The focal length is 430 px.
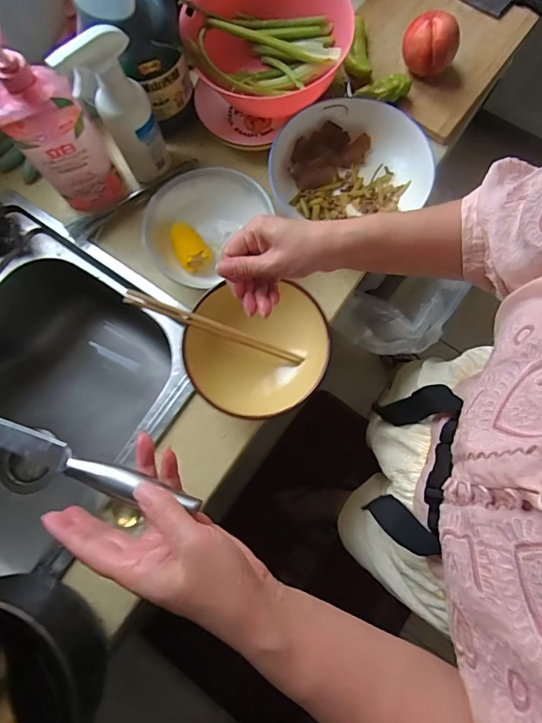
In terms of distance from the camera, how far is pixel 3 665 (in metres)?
0.48

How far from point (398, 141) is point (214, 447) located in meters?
0.51

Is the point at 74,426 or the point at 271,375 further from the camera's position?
the point at 74,426

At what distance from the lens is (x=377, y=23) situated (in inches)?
25.72

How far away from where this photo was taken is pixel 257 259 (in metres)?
0.40

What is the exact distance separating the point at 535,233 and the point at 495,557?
0.716 feet

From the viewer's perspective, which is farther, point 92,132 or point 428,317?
point 428,317

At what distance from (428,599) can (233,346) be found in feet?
1.14

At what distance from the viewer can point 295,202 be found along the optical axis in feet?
2.01

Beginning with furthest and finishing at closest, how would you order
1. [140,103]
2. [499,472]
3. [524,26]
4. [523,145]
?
[523,145] > [524,26] > [140,103] > [499,472]

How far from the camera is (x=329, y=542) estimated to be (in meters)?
1.22

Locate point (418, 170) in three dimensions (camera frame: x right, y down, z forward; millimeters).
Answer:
(211, -275, 596)

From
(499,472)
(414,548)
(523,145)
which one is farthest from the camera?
(523,145)

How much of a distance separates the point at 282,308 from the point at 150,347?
1.055ft

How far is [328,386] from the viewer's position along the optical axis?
1270 mm

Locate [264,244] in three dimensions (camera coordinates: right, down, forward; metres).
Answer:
(-0.006, -0.111, 0.397)

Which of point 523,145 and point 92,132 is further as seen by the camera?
point 523,145

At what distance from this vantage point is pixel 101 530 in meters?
0.33

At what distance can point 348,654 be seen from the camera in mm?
289

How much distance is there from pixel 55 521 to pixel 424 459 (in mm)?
350

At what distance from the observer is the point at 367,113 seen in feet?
1.96

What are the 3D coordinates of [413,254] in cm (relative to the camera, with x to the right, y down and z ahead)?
(13.2, -10.1, 39.2)

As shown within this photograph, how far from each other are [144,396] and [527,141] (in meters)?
1.23
